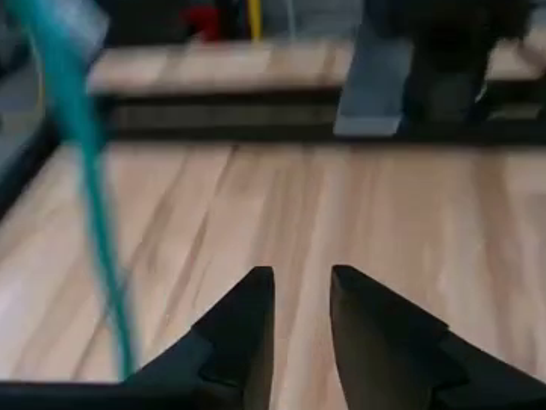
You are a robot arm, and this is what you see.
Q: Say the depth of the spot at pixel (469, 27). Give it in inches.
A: 12.4 in.
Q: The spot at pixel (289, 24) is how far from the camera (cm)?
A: 232.8 cm.
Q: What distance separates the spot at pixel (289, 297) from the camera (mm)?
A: 316 mm.
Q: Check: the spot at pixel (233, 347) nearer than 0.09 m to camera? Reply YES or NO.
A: YES.
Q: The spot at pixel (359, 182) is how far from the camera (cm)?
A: 38.1 cm.
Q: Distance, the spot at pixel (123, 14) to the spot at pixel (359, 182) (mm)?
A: 249 mm.
